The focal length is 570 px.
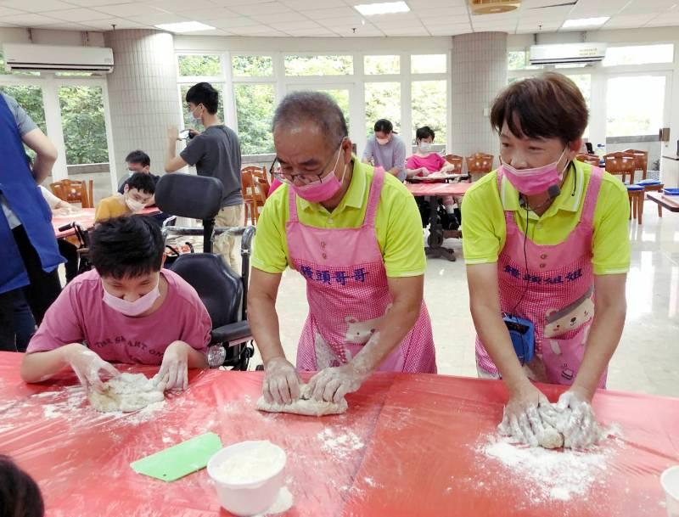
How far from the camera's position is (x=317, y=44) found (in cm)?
967

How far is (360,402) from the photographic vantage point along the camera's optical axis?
1.36m

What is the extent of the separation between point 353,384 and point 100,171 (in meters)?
8.70

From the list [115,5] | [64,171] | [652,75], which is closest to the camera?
[115,5]

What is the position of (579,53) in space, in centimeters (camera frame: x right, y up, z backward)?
(409, 350, -971)

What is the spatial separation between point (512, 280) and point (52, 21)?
7.67 metres

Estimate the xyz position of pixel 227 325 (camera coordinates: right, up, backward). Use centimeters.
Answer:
(-40, -24, -200)

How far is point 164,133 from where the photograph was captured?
848 cm

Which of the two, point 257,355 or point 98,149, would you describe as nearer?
point 257,355

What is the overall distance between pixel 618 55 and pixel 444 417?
35.6 ft

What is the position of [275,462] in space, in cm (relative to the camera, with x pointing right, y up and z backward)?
(-11, -36, -102)

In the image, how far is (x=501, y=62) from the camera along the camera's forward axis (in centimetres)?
980

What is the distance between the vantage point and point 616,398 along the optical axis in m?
1.30

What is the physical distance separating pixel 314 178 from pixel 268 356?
478 millimetres

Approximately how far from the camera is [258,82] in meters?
9.68

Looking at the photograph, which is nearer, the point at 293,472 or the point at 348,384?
the point at 293,472

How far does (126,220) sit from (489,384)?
42.0 inches

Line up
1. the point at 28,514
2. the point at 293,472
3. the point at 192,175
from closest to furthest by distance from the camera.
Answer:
1. the point at 28,514
2. the point at 293,472
3. the point at 192,175

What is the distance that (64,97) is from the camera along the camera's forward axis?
8242mm

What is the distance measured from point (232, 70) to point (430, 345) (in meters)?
8.59

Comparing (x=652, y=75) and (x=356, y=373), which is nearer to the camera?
(x=356, y=373)

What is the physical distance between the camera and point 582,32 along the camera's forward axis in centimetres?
988

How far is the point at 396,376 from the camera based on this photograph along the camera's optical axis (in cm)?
148
